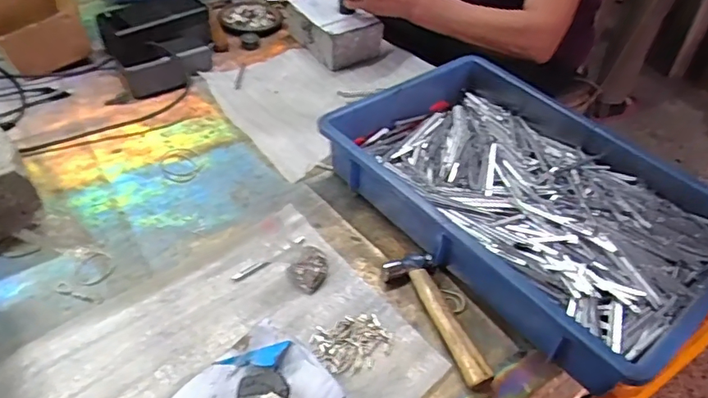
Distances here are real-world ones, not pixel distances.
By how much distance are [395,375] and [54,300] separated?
1.105 feet

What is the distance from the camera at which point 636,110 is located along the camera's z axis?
1479mm

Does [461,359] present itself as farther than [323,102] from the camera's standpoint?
No

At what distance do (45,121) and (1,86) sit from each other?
0.10 meters

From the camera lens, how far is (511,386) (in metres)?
0.47

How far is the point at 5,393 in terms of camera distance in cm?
41.8

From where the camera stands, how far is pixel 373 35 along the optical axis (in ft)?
2.69

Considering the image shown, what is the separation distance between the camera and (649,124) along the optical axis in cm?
147.5

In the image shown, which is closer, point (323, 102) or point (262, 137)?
point (262, 137)

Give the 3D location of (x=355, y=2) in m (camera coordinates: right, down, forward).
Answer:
(0.003, -0.286, 0.759)

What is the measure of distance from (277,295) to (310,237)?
0.08 m

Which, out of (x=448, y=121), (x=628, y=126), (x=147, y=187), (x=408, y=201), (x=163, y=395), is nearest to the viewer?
(x=163, y=395)

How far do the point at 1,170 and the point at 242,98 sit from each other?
0.32 m

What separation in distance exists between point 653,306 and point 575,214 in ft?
0.40

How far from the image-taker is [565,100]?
3.325 feet

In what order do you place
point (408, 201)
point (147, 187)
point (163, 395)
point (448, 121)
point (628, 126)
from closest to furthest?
point (163, 395) → point (408, 201) → point (147, 187) → point (448, 121) → point (628, 126)

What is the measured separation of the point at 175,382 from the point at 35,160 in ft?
1.22

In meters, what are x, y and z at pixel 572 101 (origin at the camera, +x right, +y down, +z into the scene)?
(0.433, -0.194, 1.019)

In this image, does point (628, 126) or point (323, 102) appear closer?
point (323, 102)

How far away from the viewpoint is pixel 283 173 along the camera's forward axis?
651 mm

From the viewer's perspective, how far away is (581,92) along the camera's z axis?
1.01 m

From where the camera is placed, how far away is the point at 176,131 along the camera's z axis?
27.51 inches

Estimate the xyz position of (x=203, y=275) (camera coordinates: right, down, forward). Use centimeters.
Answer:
(-15.4, 7.9, 52.7)
